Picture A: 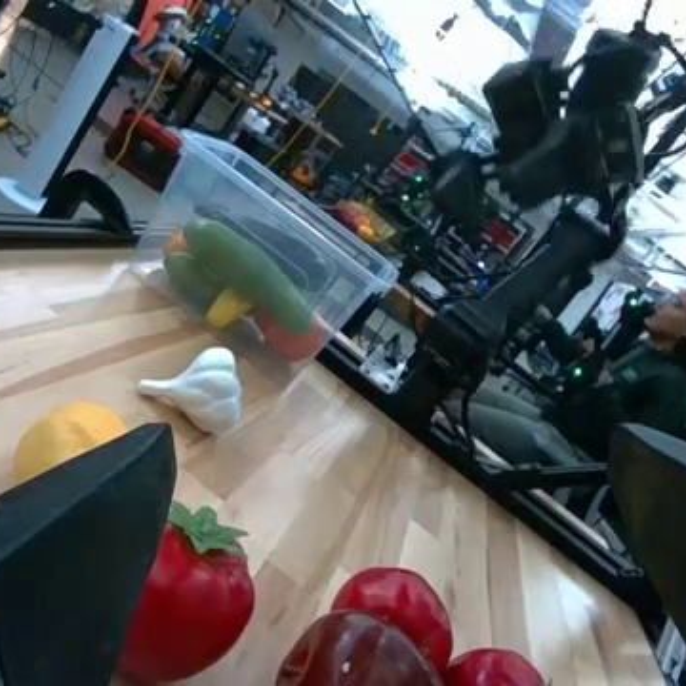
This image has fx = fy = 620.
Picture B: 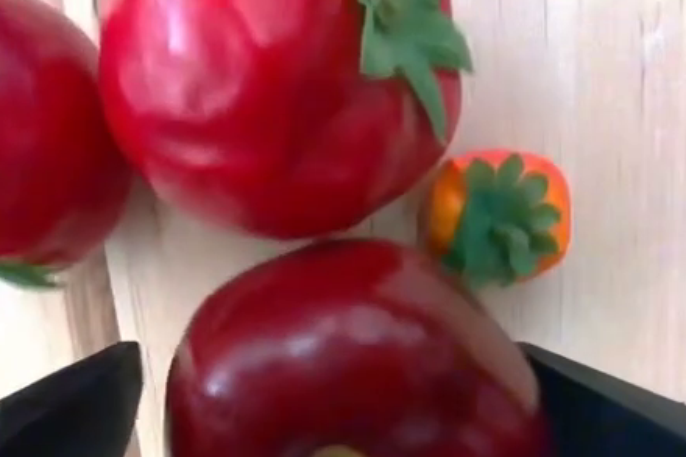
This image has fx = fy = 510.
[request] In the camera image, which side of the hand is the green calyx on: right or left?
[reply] right
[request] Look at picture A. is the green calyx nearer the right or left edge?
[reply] left
